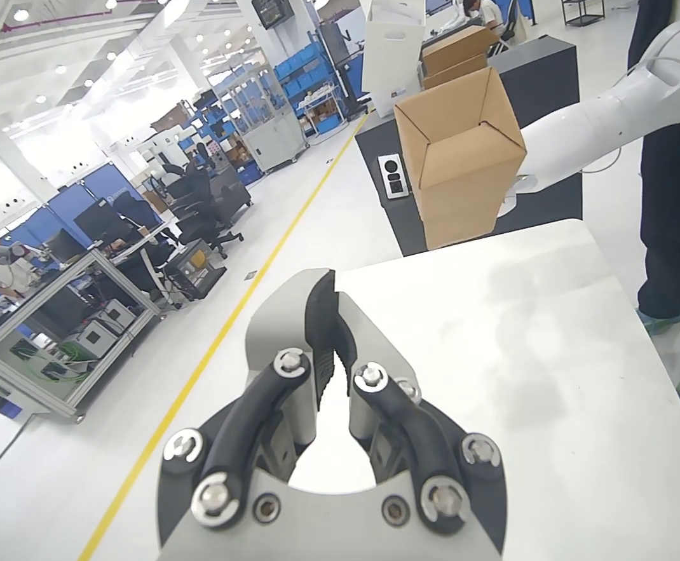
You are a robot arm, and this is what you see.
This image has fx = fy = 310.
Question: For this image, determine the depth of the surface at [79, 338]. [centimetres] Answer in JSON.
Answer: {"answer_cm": 236.5}

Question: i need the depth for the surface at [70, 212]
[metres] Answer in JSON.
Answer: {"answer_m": 5.942}

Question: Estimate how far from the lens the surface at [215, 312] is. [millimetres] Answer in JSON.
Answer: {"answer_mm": 2601}

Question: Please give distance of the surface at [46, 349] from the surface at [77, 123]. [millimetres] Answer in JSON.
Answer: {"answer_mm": 6481}

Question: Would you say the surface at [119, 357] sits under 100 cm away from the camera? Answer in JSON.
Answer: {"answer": false}

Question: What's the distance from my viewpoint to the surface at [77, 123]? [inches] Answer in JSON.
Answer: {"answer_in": 244.4}

